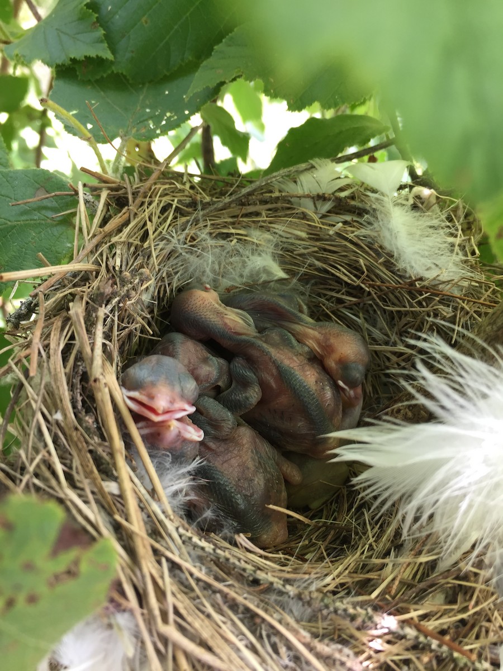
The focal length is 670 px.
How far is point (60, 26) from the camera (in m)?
0.152
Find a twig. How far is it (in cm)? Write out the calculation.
Location: (287, 174)
Opposite edges: (188, 224), (392, 140)
Apparent size = √((392 − 188)² + (224 − 140)²) = 221 px
Physical size ≈ 5.9 cm
Distance = focal length × physical size / apparent size = 670 × 5.9 / 221 = 17.9 cm
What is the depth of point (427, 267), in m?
0.175
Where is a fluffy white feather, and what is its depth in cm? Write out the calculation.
Location: (412, 228)
Opposite edges: (361, 164), (455, 283)
Apparent size = √((455 − 361)² + (283 − 164)²) = 152 px
Physical size ≈ 4.0 cm
Distance = focal length × physical size / apparent size = 670 × 4.0 / 152 = 17.6 cm
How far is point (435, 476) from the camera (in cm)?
12.9
